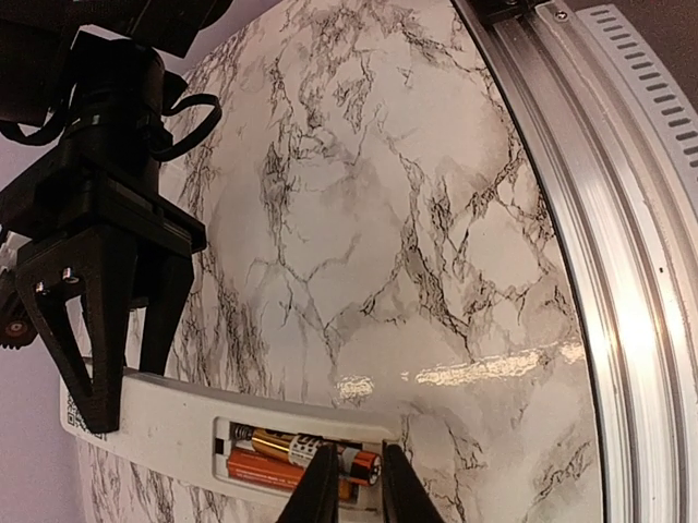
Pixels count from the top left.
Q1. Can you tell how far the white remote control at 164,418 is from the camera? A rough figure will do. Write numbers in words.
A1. one hundred twelve millimetres

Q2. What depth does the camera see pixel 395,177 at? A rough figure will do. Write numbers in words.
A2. two hundred sixty-two millimetres

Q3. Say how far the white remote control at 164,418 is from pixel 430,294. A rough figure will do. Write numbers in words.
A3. one hundred sixty-six millimetres

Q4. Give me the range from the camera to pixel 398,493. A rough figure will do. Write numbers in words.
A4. sixty-seven millimetres

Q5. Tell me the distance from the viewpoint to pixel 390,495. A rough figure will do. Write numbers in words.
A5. seventy millimetres

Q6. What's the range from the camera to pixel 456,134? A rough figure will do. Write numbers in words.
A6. two hundred forty-five millimetres

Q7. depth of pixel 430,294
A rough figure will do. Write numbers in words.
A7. two hundred twenty-six millimetres

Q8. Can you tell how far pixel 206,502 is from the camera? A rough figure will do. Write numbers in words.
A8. two hundred seventy-seven millimetres

